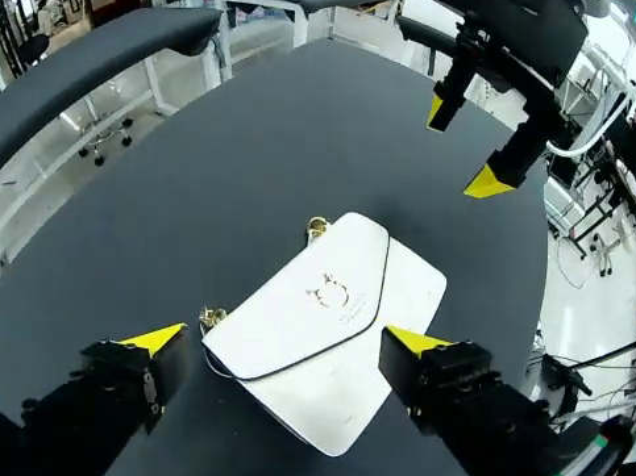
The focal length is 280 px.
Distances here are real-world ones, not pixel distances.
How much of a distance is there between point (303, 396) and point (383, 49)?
3.631 meters

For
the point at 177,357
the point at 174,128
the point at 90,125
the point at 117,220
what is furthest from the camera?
the point at 90,125

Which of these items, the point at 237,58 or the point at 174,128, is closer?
the point at 174,128

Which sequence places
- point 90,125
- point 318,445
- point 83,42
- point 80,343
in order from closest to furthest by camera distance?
1. point 318,445
2. point 80,343
3. point 83,42
4. point 90,125

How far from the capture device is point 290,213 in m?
0.340

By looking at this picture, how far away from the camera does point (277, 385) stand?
17.6 centimetres

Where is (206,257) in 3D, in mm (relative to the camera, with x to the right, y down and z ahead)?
(-125, 22, 295)

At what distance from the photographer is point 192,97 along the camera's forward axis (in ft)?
5.546

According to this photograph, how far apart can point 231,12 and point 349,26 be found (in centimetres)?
255.5

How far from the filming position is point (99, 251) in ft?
0.888

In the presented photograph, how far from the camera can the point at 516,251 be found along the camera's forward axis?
0.373m

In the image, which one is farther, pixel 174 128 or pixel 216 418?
pixel 174 128

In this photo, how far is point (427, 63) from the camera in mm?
1281

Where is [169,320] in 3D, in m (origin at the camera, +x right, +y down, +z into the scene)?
(-0.153, 0.088, 0.253)

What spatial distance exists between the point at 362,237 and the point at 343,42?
694mm

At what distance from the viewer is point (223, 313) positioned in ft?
0.804

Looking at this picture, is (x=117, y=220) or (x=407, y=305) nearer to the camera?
(x=407, y=305)

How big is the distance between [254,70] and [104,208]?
16.59 inches

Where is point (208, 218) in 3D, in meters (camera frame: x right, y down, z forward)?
(-0.132, -0.023, 0.319)

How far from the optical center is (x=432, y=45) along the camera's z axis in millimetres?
1057

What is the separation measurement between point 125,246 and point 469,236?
46.6 centimetres

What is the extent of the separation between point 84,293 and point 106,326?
0.055 m

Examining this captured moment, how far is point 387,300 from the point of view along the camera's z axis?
0.240 meters
